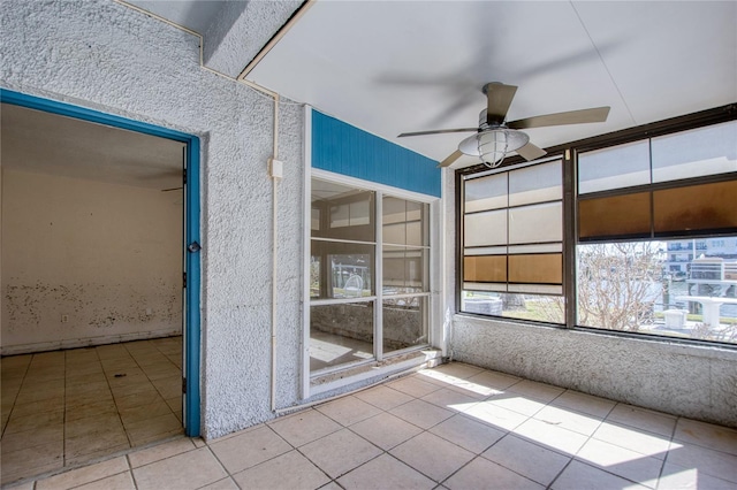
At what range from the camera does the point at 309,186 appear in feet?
9.55

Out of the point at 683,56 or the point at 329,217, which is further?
the point at 329,217

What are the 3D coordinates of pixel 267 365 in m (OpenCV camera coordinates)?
(-0.81, 0.97, 2.61)

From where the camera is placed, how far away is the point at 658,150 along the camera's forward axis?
3.12 m

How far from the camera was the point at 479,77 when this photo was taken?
245 cm

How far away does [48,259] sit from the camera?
484 cm

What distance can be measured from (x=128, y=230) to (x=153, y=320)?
1607 millimetres

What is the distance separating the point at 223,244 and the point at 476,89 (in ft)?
7.61

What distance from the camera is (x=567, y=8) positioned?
1.81 meters

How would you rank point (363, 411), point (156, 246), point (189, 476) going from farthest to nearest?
point (156, 246)
point (363, 411)
point (189, 476)

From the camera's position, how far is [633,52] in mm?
2141

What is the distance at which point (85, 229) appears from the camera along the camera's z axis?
512 centimetres

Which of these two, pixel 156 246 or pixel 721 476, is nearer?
pixel 721 476

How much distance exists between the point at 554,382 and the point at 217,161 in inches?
155

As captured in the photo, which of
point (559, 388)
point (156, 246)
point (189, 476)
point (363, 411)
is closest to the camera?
point (189, 476)

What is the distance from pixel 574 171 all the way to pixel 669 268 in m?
1.29

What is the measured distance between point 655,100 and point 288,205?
10.6ft

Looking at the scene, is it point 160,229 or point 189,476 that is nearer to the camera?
point 189,476

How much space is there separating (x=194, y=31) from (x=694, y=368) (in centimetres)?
480

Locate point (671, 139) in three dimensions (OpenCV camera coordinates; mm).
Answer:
(2864, -995, 3057)

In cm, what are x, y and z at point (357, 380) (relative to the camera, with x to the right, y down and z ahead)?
(-11, 136, 326)

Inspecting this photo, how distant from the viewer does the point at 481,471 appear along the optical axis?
2.03 meters

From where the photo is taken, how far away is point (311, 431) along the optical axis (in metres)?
2.47
